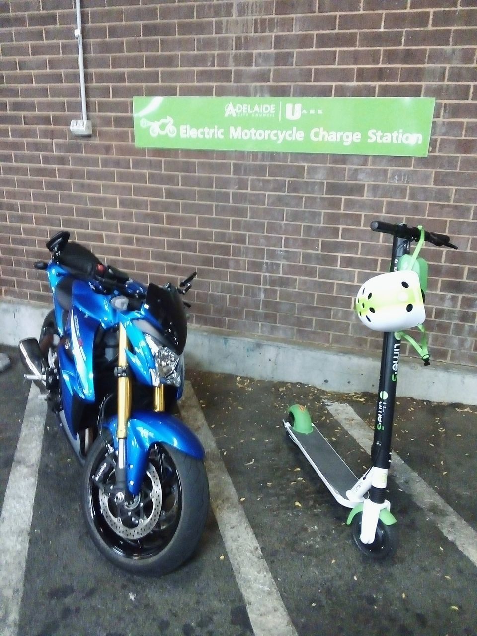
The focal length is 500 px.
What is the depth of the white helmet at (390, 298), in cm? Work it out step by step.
Opposite edges: (354, 304), (424, 304)
Physical size ≈ 28.6 cm
Apparent size = 424 − 354 = 70 px
Distance from the camera = focal length × physical size / apparent size = 500 × 28.6 / 70 = 204.3 cm
